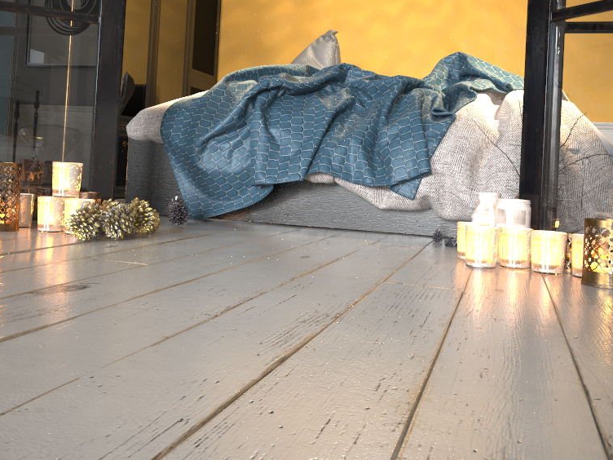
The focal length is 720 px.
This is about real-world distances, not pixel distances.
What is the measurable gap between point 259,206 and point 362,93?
59 centimetres

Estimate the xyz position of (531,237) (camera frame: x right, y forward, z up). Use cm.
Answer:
(53, 172, -2)

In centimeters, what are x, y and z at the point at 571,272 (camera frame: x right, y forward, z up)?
(63, 176, -10)

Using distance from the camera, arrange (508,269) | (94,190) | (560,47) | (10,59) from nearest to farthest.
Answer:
(508,269), (560,47), (10,59), (94,190)

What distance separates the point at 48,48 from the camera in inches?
85.8

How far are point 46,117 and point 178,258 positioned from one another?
2.90ft

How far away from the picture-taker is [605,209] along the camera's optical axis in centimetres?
178

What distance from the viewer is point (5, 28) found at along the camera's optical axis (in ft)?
6.92

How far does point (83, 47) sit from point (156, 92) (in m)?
1.96

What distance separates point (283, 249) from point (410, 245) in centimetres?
49

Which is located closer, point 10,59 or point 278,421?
point 278,421

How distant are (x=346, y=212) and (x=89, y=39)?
1076mm

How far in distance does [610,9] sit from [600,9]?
3 centimetres

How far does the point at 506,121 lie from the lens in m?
2.54

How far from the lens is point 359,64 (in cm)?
475

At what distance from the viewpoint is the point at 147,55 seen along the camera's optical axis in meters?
4.01

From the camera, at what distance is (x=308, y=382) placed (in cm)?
74

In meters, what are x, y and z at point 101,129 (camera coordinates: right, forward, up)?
(-0.66, 2.28, 0.32)

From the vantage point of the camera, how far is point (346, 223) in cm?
264

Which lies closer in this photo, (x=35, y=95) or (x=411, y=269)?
(x=411, y=269)

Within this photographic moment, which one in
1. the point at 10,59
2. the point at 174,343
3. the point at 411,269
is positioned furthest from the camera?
the point at 10,59

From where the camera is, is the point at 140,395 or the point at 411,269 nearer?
the point at 140,395

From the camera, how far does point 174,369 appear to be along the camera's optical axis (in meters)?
0.76
